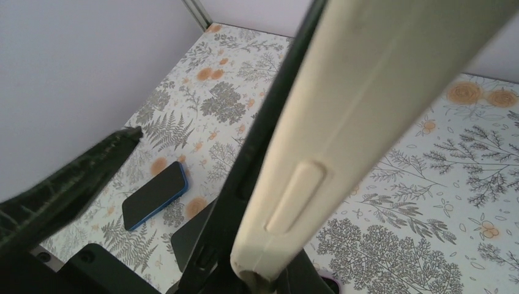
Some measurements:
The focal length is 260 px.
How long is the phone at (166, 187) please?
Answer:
149 mm
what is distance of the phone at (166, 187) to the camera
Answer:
486 mm
